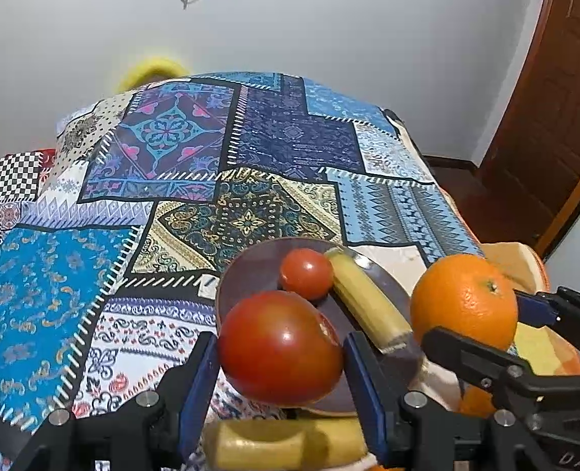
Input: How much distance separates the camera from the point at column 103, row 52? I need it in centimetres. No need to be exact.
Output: 93
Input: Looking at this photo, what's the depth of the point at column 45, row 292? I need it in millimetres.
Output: 237
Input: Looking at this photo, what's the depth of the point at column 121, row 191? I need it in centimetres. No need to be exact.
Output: 37
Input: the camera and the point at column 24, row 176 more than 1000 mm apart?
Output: Nope.
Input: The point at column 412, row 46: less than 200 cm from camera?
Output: Yep.
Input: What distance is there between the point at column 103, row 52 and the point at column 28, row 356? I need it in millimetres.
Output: 1247
